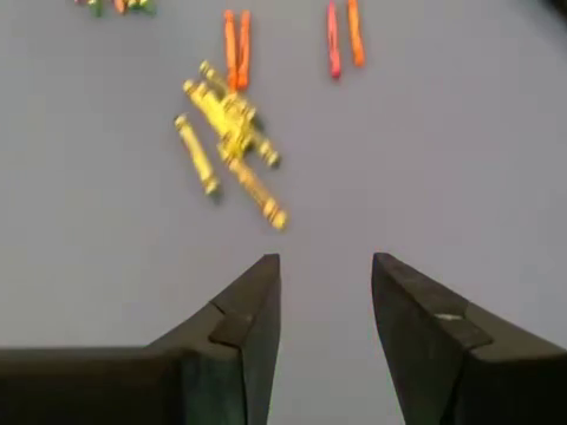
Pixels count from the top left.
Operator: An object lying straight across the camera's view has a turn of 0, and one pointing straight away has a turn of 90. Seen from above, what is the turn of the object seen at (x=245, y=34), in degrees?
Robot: 89
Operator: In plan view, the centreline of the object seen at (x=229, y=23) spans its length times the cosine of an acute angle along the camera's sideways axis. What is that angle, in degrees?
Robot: 85
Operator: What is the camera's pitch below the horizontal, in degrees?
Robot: 69
